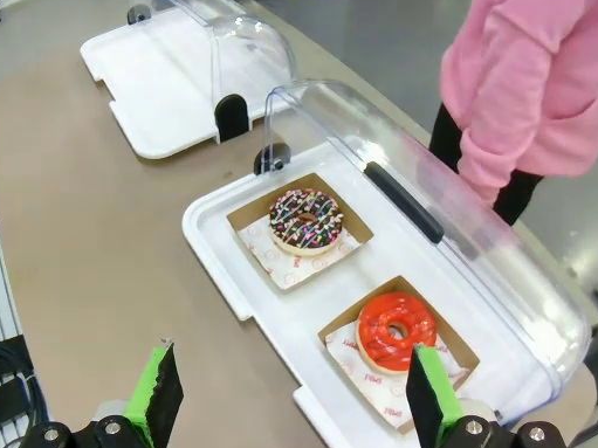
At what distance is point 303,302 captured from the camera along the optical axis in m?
0.50

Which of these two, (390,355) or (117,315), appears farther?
(117,315)

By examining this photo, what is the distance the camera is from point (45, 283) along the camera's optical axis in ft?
1.62

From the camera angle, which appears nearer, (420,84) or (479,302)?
(479,302)

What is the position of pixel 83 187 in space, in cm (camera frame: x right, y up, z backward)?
(-32.7, 5.8, -58.9)

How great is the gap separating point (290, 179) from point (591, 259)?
71.21 inches

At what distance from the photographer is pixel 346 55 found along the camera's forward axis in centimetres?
246.0

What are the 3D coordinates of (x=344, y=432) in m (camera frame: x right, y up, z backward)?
(0.049, -0.219, -0.409)

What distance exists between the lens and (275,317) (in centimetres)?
48.2

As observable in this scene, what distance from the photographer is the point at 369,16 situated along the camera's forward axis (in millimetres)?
2811

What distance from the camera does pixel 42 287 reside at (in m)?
0.49

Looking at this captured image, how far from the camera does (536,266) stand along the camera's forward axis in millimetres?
342

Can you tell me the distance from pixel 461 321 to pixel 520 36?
346mm

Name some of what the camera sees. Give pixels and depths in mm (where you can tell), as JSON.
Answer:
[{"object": "brown cardboard carton", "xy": [338, 322], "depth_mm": 462}, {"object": "red-glazed ring donut", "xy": [396, 329]}]

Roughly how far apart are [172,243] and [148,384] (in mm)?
447

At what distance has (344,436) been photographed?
0.40 meters

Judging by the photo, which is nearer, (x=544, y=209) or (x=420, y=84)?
(x=544, y=209)

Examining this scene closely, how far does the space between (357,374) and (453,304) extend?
0.16 m
